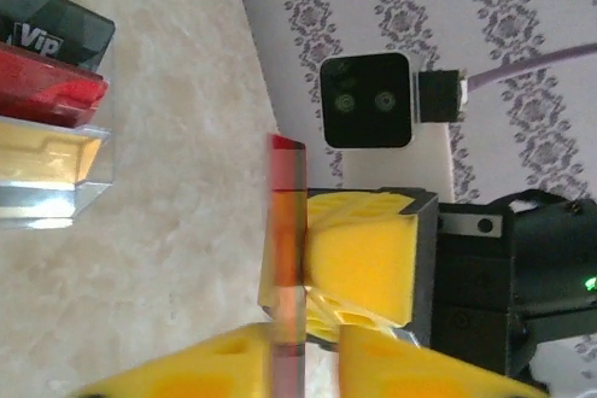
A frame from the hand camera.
Operator: Sharing only one half of the picture, left or right, which half would mostly leave out the gold card @ <13, 153>?
(1) right (2) left
Robot: 1
Operator: After mirroring the image top-to-bottom, which would appear higher, the gold card @ <13, 153> or the black card @ <40, 19>?
(1) the gold card (2) the black card
Robot: 1
Operator: Which of the black card @ <40, 19> or the gold card @ <13, 153> has the larger y coordinate if y increases downward in the image?
(1) the gold card (2) the black card
Robot: 1
